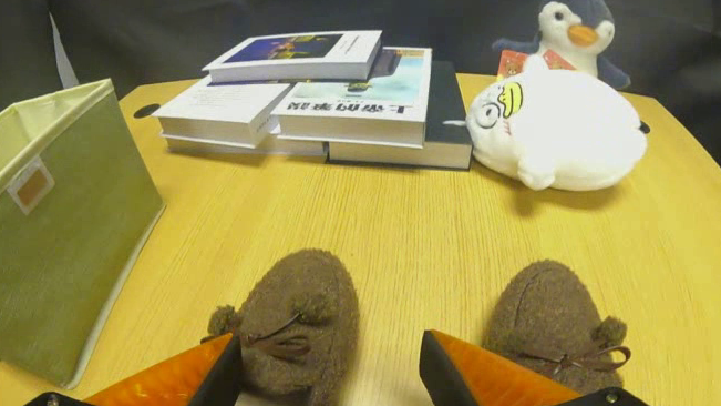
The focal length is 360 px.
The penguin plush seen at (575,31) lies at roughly 32 centimetres from the camera.
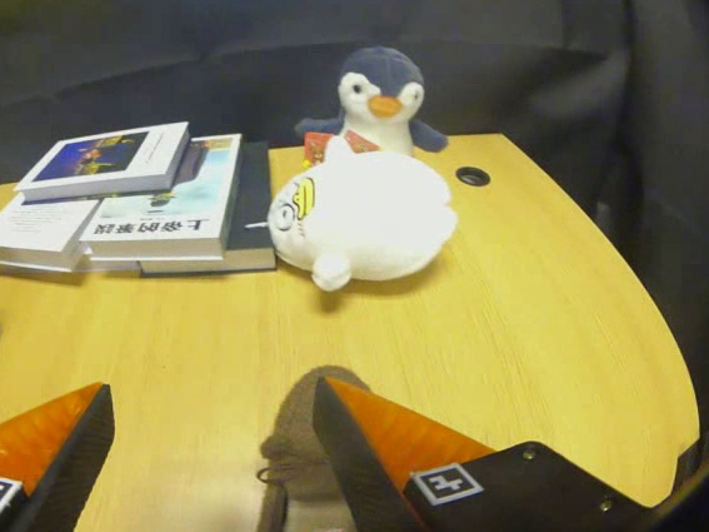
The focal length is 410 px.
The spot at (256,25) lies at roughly 55 centimetres from the camera.
